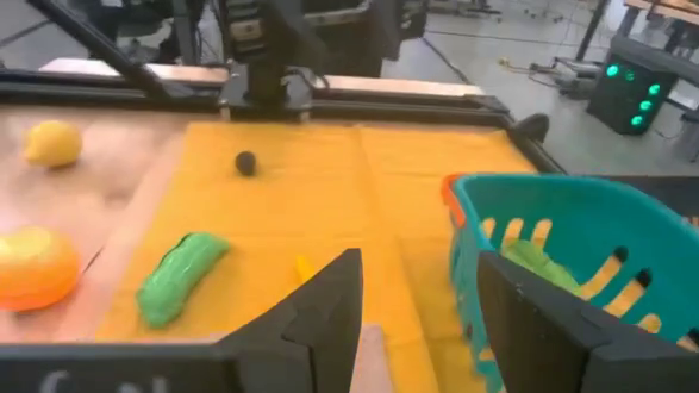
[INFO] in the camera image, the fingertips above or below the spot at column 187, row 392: Above
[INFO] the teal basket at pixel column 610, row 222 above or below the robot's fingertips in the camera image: Above
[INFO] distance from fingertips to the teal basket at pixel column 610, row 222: 10.7 inches
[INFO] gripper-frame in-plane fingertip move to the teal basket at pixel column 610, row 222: Right: 7.0 inches / down: 2.5 inches
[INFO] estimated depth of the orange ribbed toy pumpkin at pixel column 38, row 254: 10.0 inches
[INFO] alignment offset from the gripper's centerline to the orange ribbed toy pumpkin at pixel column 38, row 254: Left: 9.3 inches / down: 2.4 inches
